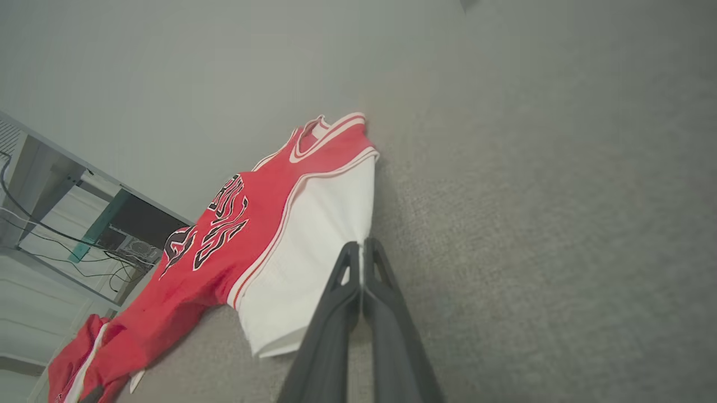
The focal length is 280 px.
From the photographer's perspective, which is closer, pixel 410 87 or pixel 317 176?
pixel 317 176

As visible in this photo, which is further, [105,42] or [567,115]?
[105,42]

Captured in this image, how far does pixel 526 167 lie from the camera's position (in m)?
0.129

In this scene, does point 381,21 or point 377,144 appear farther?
point 381,21

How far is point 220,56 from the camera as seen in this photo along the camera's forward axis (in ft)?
1.909

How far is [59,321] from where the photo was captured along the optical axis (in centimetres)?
168.9

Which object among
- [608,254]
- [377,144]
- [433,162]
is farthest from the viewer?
[377,144]

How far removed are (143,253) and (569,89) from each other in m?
1.625

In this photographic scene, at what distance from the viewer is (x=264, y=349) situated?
0.145m

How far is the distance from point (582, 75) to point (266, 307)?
0.214 m

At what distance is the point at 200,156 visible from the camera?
0.752 m

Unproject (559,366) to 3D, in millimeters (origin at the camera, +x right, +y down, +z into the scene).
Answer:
(64, 45, 86)

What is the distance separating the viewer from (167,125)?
2.253 feet

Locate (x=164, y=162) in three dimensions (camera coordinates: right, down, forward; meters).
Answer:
(-0.539, -0.176, 0.760)

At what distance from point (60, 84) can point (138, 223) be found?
847 mm

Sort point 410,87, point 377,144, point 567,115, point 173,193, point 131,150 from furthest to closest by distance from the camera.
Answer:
point 173,193 > point 131,150 > point 410,87 > point 377,144 > point 567,115

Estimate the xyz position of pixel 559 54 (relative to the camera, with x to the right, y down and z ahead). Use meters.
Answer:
(0.122, -0.103, 0.160)

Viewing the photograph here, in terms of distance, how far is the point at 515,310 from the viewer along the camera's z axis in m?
0.101

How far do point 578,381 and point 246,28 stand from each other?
0.704 meters

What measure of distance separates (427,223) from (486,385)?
77mm

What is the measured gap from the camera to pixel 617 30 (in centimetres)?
14.4

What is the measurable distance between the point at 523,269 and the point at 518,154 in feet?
0.206

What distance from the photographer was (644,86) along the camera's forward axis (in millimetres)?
116
